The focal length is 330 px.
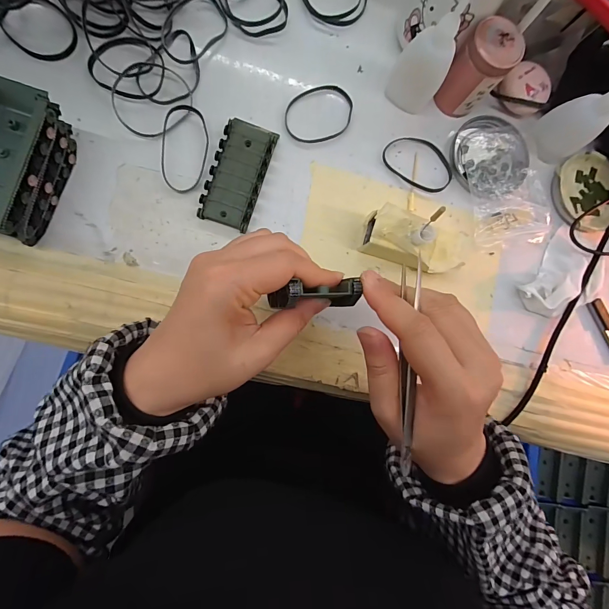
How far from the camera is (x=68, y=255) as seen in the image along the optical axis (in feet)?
0.881

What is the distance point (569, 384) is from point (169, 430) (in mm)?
359

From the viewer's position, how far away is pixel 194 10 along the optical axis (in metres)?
0.294

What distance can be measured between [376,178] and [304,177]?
0.069m

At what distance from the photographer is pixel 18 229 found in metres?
0.232

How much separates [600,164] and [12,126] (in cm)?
52.3

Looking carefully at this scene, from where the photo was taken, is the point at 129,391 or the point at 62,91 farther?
the point at 62,91

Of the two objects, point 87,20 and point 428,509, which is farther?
point 87,20

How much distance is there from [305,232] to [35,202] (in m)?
0.206

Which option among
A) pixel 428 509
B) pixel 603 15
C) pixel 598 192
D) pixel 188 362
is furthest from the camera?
pixel 598 192

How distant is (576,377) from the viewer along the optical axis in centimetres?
32.2

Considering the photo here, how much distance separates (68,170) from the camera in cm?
27.0

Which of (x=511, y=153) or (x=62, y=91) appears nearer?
(x=62, y=91)

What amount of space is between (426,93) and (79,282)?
13.26 inches

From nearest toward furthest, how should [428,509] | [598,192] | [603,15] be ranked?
[428,509]
[603,15]
[598,192]

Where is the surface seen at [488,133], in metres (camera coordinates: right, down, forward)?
(0.184, -0.171, 0.329)

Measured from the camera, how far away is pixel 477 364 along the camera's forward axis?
7.03 inches

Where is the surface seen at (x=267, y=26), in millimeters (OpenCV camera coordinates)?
(-34, -259, 306)

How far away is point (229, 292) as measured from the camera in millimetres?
163

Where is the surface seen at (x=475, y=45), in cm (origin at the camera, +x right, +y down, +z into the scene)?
(13.9, -21.0, 26.6)

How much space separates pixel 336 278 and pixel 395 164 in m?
0.177

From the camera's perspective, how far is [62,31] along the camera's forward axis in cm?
28.2

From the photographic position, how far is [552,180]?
33.6 cm
